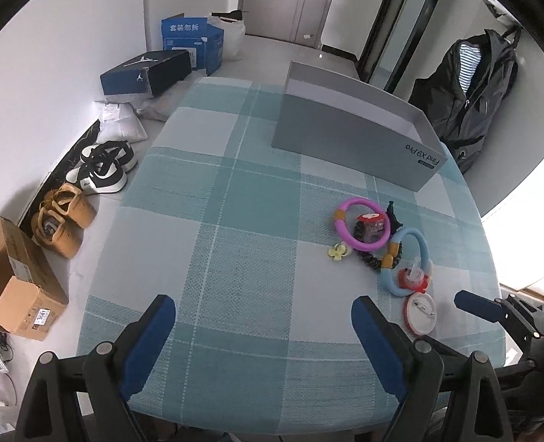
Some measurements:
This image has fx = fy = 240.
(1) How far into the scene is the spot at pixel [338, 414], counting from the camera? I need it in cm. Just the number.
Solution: 11.4
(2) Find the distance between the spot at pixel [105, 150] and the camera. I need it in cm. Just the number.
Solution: 64.5
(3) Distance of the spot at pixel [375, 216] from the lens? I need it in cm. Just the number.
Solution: 17.9
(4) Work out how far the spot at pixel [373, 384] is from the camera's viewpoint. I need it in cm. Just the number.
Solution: 12.9
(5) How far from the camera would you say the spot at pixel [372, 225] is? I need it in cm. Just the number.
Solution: 17.9
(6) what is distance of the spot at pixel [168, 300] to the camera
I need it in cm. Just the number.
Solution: 9.6
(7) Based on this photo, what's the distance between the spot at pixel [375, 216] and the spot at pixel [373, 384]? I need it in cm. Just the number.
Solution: 13.2
